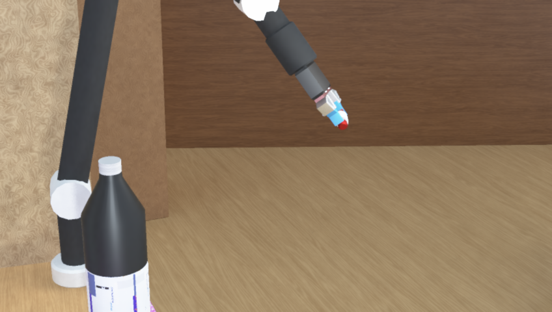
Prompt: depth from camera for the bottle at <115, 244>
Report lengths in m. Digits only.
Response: 1.08

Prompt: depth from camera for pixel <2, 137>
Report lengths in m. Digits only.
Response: 1.63

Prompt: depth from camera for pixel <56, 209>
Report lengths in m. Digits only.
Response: 1.30

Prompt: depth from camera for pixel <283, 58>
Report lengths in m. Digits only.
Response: 1.40

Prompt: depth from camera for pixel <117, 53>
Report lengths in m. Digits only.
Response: 2.82

